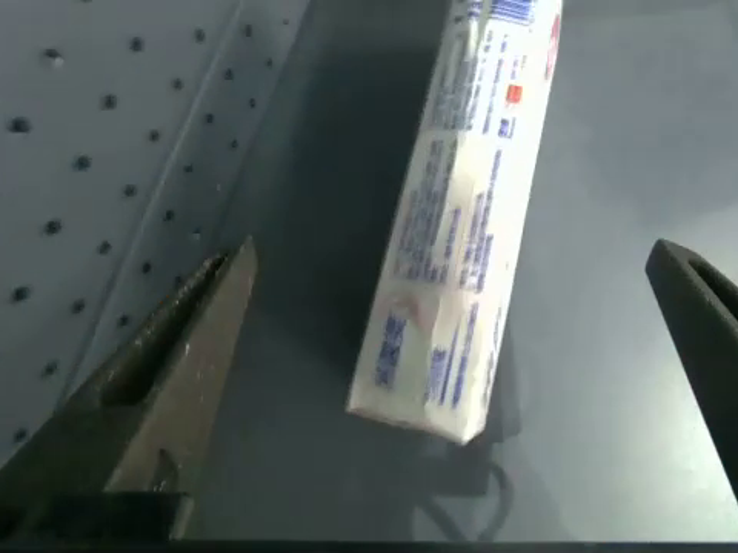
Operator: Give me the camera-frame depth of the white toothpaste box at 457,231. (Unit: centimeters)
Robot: Approximately 15.9 cm.
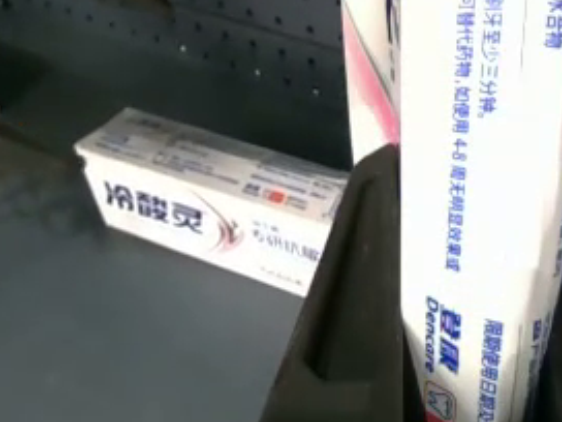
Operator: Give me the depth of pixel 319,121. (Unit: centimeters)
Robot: Approximately 48.3 cm.
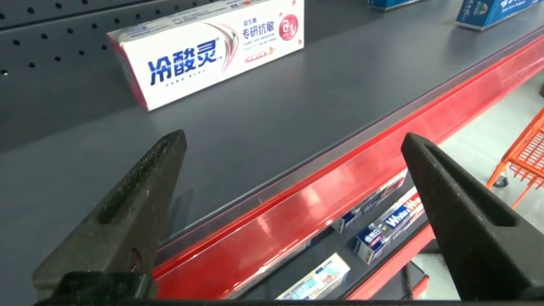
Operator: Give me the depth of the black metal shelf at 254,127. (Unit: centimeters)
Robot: Approximately 22.0 cm.
